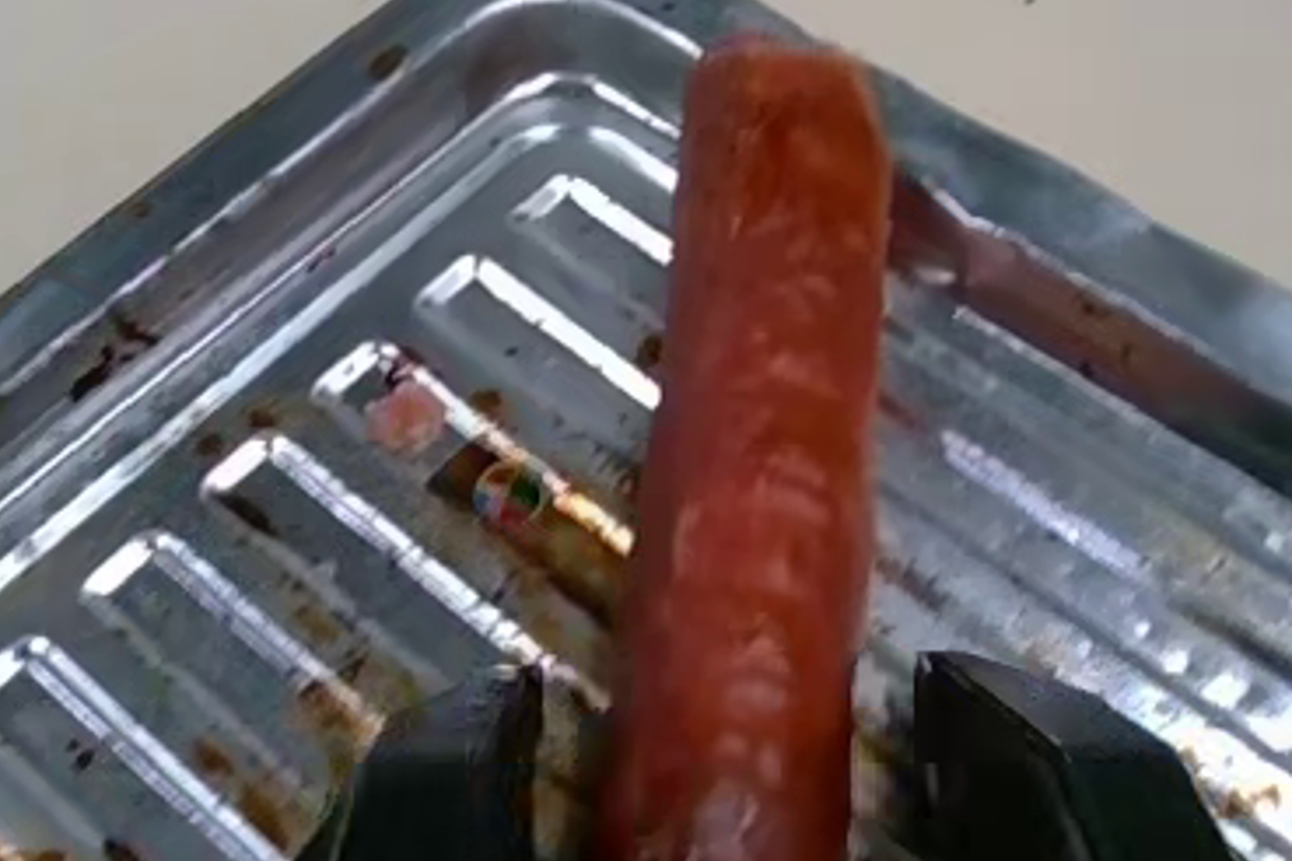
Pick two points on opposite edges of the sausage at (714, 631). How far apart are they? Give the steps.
True size ≈ 1.7 cm
Edge pixels: (616, 623), (860, 643)
Size in the image = √((860 - 616)² + (643 - 623)²) = 245 px
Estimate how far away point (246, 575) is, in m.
0.113
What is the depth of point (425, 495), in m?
0.117
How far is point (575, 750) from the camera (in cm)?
10.7
